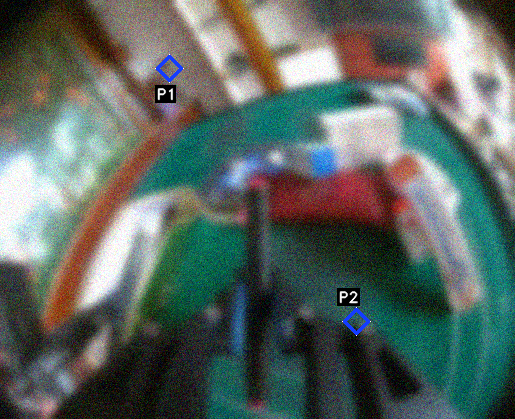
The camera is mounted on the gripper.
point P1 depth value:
49.7 in
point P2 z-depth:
5.5 in
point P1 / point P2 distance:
79.9 in
